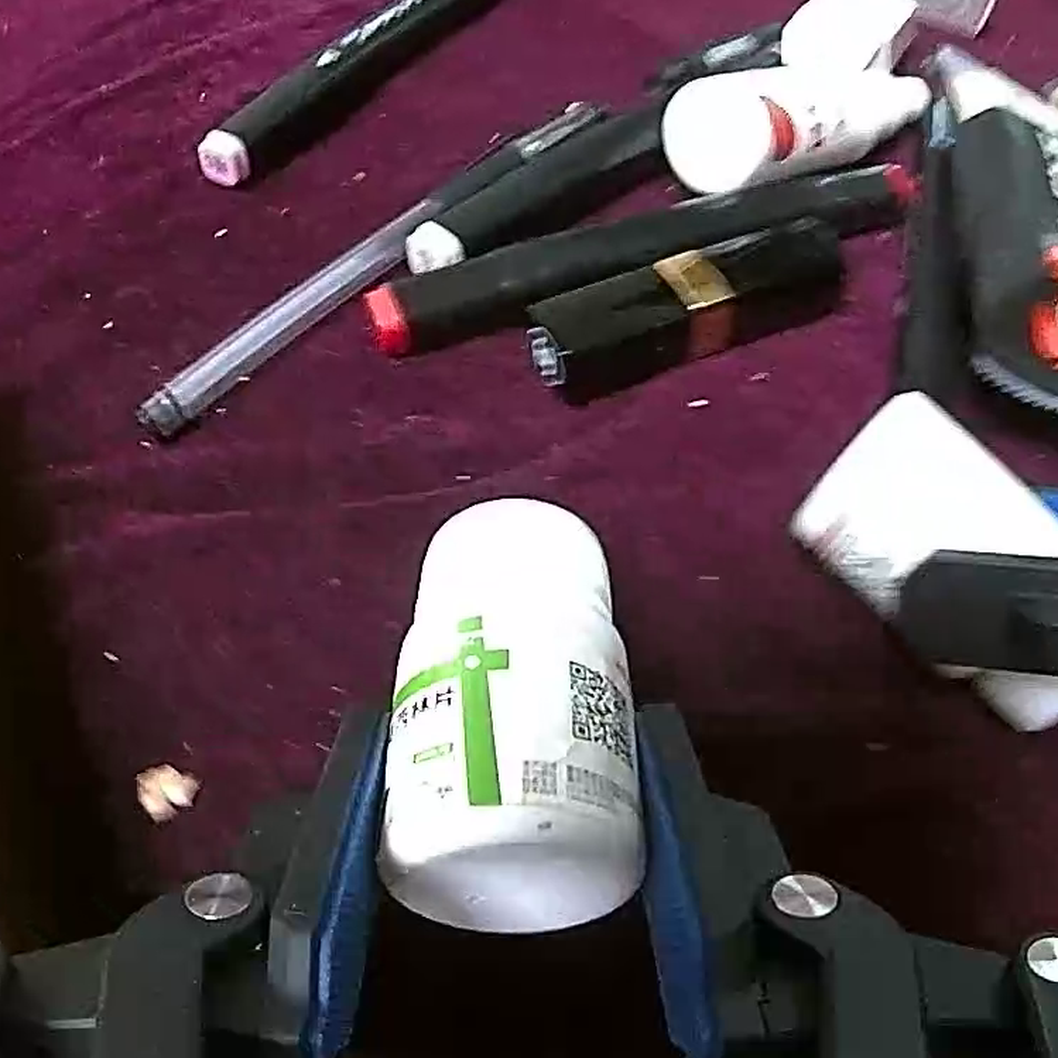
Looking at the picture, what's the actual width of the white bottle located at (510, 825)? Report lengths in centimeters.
3cm
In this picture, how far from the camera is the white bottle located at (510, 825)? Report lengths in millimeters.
92mm
